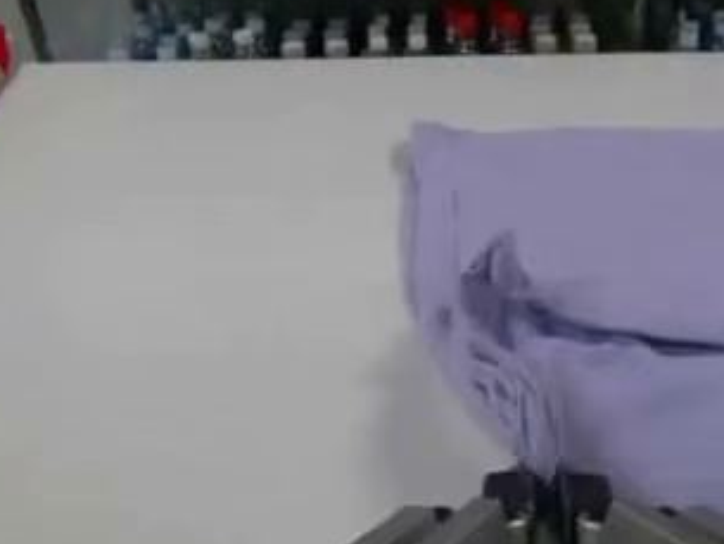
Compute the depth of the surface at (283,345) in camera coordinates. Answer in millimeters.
317 mm
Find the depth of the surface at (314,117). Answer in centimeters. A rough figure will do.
50 cm
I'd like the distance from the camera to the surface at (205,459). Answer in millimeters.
271 mm
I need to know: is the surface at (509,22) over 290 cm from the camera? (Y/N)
N
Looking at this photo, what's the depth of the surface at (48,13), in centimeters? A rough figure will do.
133 cm
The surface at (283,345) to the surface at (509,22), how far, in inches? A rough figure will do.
45 in
